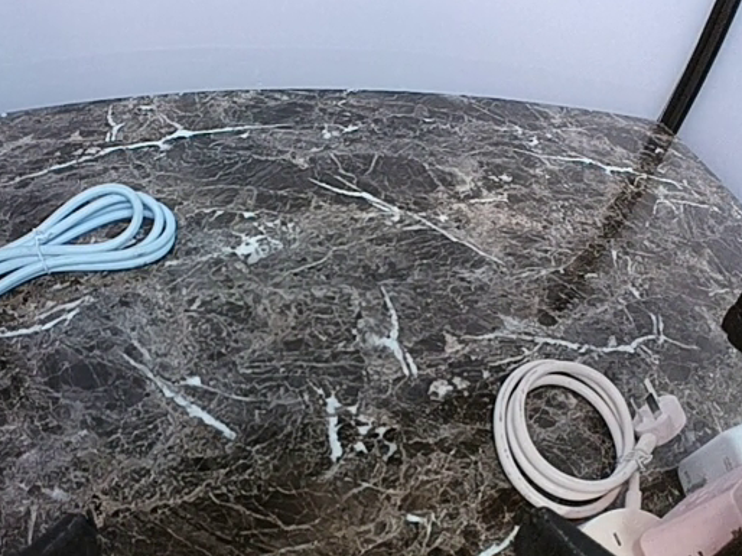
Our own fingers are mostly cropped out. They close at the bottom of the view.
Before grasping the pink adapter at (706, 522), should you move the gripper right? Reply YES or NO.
YES

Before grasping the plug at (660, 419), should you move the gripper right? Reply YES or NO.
YES

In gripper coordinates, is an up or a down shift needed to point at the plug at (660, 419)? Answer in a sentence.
You'd move down.

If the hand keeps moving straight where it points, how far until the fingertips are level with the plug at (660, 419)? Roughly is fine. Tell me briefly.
5 in more.

